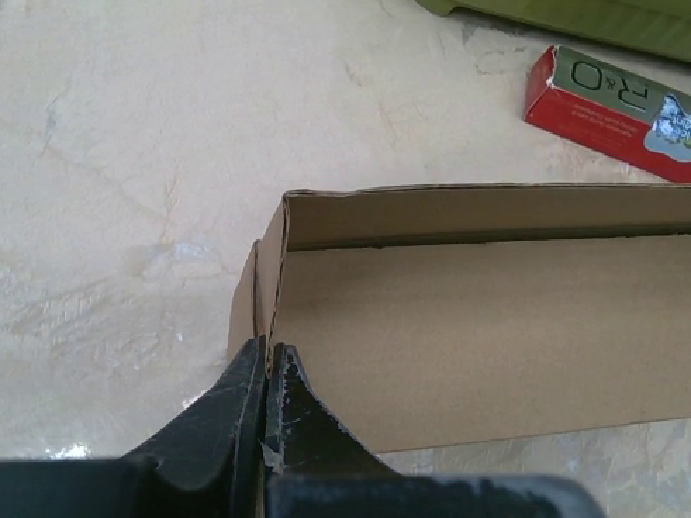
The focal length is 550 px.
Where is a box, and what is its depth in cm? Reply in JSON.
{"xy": [619, 113], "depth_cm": 40.1}
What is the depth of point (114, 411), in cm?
31.1
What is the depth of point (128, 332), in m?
0.33
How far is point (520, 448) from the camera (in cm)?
34.1
